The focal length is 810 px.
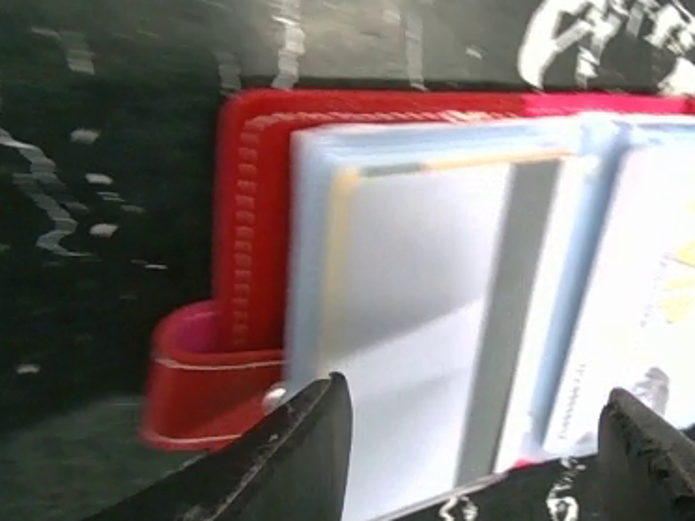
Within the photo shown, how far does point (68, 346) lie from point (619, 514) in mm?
99

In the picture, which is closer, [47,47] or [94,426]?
[47,47]

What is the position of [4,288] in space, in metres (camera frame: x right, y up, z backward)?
(-0.055, -0.005, -0.143)

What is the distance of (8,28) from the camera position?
4.90 inches

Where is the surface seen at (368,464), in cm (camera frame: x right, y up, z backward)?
(0.5, -4.5, -17.7)

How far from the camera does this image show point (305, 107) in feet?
0.465

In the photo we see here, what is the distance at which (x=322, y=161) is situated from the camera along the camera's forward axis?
0.446ft

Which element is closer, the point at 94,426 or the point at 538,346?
the point at 94,426

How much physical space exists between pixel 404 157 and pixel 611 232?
59 millimetres

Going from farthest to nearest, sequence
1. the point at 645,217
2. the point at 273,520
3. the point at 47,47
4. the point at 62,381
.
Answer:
1. the point at 645,217
2. the point at 62,381
3. the point at 47,47
4. the point at 273,520

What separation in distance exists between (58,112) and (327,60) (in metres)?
0.043

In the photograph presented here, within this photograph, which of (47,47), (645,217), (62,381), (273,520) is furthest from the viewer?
(645,217)

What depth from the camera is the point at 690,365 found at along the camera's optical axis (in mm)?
211

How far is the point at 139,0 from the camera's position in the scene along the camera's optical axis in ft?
0.421

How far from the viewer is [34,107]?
13.1 centimetres

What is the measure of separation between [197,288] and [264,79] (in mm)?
41

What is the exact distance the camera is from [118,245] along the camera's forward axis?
14.6 centimetres

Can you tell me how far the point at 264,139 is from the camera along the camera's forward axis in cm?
13.9

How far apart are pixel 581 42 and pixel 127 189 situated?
9.1 centimetres

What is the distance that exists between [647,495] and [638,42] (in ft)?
0.346

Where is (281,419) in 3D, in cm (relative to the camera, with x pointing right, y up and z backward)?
(-1.0, -2.4, -12.5)

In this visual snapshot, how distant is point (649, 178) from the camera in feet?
0.553

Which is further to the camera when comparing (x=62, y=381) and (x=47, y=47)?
(x=62, y=381)
